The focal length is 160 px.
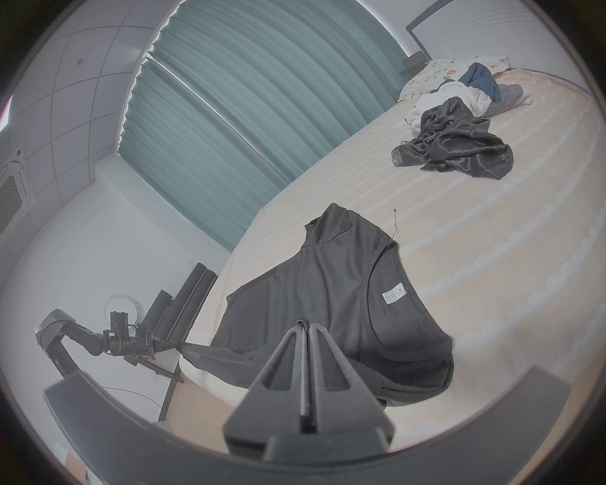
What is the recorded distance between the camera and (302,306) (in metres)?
0.307

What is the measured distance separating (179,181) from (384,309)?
2.590m

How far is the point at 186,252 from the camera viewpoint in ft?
7.033

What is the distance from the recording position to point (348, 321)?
21.9 cm

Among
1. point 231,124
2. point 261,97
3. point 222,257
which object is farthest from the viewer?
point 222,257

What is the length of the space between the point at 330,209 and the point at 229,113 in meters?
1.661

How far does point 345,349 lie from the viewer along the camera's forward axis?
0.618ft

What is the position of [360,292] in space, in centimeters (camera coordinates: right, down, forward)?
(9.0, 7.7, 24.1)

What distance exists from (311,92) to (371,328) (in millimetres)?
1728

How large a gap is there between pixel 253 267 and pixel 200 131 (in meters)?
1.789

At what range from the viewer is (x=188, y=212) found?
7.133ft

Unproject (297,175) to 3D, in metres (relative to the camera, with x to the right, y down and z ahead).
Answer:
(-0.059, -0.726, 1.691)

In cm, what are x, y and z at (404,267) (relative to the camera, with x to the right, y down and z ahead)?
(15.2, 3.6, 22.0)

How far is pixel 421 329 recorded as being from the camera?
147 millimetres

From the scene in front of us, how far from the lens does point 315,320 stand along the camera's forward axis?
10.30 inches

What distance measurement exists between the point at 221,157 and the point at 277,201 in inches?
40.55

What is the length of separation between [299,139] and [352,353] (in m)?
1.708

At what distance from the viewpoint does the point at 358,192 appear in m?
0.458

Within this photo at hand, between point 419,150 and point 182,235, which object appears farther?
point 182,235

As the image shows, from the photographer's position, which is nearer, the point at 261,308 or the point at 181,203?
the point at 261,308

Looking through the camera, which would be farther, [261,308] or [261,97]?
[261,97]

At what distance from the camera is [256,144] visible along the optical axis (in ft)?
4.958

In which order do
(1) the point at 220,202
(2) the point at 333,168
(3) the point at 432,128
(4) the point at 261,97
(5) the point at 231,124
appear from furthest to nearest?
(1) the point at 220,202 → (5) the point at 231,124 → (4) the point at 261,97 → (2) the point at 333,168 → (3) the point at 432,128
